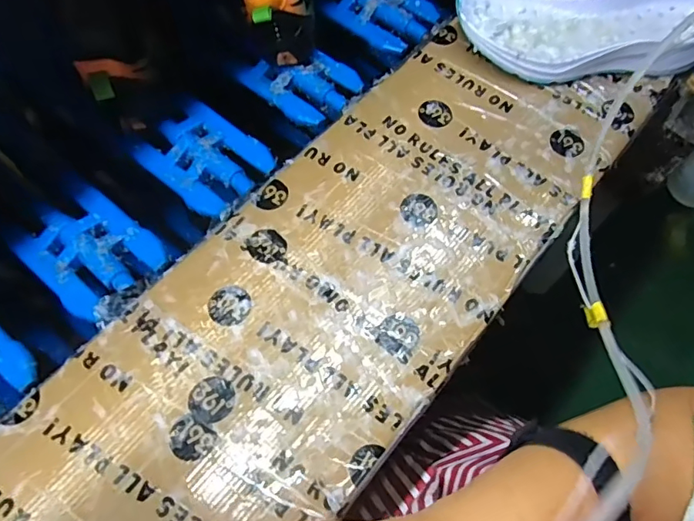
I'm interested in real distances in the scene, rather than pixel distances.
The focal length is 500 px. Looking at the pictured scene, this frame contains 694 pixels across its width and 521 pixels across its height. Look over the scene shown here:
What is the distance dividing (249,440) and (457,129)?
13.30 inches

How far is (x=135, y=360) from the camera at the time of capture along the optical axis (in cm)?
41.1

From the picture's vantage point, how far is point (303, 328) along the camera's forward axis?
415mm

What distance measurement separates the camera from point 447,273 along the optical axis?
16.74 inches

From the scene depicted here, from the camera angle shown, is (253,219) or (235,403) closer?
(235,403)

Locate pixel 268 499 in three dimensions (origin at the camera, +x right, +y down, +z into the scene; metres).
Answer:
(-0.055, 0.171, 0.366)

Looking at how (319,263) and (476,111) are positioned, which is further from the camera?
(476,111)

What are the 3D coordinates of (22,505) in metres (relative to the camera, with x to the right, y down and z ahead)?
(-0.224, 0.172, 0.376)

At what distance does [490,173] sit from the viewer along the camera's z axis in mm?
463

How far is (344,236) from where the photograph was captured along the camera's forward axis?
17.57 inches

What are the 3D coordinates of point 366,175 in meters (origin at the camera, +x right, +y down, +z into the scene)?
(0.020, -0.079, 0.468)

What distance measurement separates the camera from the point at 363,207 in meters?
0.46

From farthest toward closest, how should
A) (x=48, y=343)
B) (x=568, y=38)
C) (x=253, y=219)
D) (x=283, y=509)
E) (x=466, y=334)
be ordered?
(x=48, y=343), (x=568, y=38), (x=253, y=219), (x=466, y=334), (x=283, y=509)

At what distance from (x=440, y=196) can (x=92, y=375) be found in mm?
321

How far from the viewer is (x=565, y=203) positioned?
44.9cm

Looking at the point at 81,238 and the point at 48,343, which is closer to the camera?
the point at 81,238

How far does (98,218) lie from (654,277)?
1395 mm

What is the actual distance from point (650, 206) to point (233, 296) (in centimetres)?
118.3

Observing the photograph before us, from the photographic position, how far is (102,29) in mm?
495

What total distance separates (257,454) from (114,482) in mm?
100

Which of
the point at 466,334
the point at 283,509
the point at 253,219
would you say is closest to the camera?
the point at 283,509

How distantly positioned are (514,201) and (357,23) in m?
0.31

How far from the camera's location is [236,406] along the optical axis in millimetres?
394
